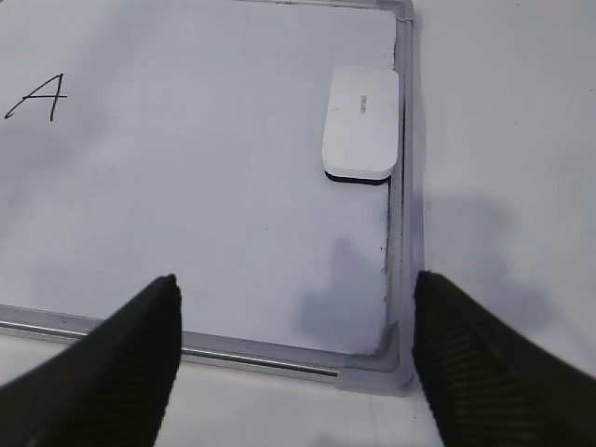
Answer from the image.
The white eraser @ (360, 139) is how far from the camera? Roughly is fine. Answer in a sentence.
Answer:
Measured from the camera, the white eraser @ (360, 139) is 37 cm away.
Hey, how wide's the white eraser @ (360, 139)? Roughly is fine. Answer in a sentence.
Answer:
The white eraser @ (360, 139) measures 6 cm across.
